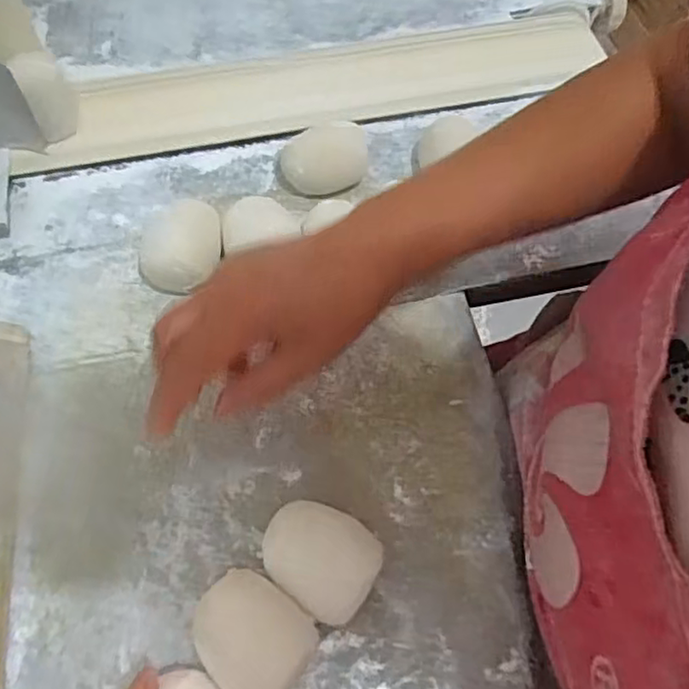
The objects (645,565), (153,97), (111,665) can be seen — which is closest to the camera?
(645,565)

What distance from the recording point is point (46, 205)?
1.510 feet

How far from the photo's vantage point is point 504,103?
0.51m

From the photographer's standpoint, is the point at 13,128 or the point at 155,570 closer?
the point at 155,570

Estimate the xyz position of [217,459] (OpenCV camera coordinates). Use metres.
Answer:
(-0.079, 0.066, 0.411)

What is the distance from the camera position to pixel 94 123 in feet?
1.57

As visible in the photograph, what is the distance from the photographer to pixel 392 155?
1.625 feet

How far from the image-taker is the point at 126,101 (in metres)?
0.49

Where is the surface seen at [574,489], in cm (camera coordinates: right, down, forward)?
(10.7, 6.4, 31.9)

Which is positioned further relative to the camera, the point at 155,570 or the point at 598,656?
the point at 155,570

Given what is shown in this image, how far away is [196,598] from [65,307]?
20.1 cm

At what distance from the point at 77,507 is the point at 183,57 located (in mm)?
366

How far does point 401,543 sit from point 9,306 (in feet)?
0.97

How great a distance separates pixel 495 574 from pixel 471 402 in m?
0.10

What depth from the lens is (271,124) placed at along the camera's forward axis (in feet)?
1.61

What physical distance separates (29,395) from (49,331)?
0.142 ft

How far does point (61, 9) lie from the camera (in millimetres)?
528

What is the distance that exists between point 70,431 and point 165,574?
0.333ft

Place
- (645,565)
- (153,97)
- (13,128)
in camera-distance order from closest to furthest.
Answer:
1. (645,565)
2. (13,128)
3. (153,97)

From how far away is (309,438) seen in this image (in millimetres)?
420

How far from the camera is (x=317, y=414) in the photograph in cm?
42.3

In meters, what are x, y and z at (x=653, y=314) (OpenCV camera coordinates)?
(0.117, -0.013, 0.248)

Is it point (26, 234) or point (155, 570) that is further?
point (26, 234)
